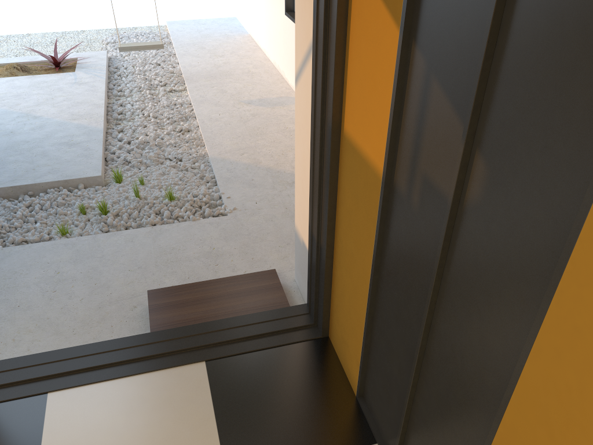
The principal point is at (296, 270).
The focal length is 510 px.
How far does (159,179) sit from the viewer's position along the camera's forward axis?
391cm

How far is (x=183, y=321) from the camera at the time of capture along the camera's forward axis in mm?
2539

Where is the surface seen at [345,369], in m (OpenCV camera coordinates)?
(0.21, 0.43, 2.24)

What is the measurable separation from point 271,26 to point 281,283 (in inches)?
163

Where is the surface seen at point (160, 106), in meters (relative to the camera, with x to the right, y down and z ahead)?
(-1.36, -1.64, 5.10)

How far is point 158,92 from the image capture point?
5504mm

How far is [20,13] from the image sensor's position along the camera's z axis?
11159mm

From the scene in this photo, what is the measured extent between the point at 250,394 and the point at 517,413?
51.4 inches

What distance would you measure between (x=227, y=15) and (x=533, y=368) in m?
11.8

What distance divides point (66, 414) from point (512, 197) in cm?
188

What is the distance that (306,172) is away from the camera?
233 centimetres

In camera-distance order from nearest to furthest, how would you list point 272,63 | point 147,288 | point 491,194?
point 491,194 < point 147,288 < point 272,63

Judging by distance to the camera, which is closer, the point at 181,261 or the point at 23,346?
the point at 23,346

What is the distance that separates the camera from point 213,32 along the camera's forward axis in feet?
23.8

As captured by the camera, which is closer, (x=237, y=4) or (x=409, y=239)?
(x=409, y=239)

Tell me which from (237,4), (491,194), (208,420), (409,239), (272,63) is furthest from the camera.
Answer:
(237,4)

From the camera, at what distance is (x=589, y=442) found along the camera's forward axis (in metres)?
0.86

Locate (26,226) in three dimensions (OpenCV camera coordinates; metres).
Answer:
(-1.79, -0.29, 3.39)

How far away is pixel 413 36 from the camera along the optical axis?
4.06 ft

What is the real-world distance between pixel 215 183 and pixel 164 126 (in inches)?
50.1

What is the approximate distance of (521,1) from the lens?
87cm

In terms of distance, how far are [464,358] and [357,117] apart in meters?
0.82

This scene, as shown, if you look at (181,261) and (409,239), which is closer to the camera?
(409,239)
